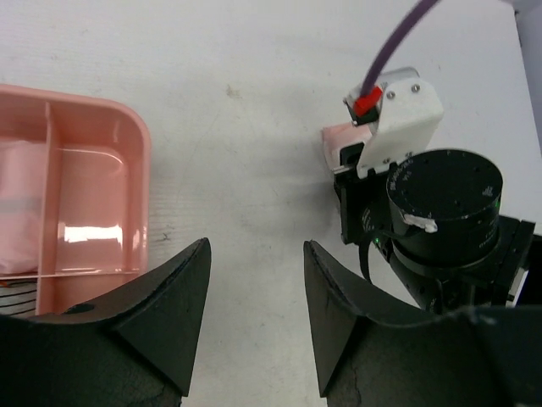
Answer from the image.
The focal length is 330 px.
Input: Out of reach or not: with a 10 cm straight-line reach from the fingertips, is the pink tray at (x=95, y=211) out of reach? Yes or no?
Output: yes
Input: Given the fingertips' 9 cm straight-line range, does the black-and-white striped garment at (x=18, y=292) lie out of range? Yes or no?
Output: yes
